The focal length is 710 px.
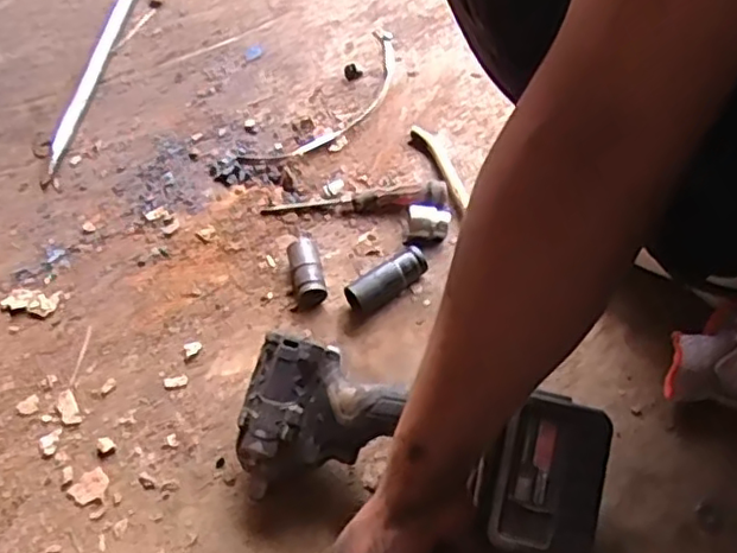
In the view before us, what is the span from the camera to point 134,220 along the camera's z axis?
74.4cm

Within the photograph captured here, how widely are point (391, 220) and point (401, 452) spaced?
340 millimetres

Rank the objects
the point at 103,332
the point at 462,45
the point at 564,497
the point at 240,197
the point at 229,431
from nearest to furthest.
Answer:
1. the point at 564,497
2. the point at 229,431
3. the point at 103,332
4. the point at 240,197
5. the point at 462,45

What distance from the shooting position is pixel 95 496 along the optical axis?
573mm

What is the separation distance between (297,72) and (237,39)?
102 mm

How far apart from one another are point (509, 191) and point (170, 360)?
39.5 centimetres

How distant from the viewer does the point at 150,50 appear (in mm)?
896

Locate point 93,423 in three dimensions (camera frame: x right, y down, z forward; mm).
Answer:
(-234, 125, 612)

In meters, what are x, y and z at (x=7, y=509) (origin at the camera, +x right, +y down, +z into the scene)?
(-0.286, 0.185, 0.573)

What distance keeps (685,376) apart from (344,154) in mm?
409

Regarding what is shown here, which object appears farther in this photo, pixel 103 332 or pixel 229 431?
pixel 103 332

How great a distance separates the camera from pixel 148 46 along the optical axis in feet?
2.959

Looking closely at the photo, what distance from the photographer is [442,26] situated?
88.6cm

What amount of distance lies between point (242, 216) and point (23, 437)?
28.6 centimetres

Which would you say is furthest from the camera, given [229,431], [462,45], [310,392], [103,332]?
[462,45]

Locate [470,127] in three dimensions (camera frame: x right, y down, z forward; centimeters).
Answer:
(11.3, -16.5, 78.8)

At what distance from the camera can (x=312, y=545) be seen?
0.551m

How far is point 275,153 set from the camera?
0.790 metres

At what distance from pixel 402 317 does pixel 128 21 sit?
1.856 feet

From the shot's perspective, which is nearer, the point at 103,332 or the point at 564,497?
the point at 564,497

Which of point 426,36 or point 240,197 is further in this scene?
point 426,36

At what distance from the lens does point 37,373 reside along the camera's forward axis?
643 millimetres

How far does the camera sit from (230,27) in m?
0.913
